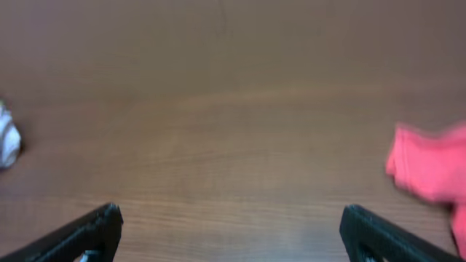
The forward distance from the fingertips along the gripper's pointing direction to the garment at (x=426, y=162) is 23.1 cm.
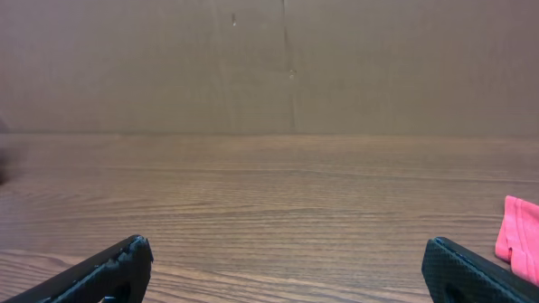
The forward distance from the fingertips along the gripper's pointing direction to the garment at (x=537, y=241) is 17.4 cm.
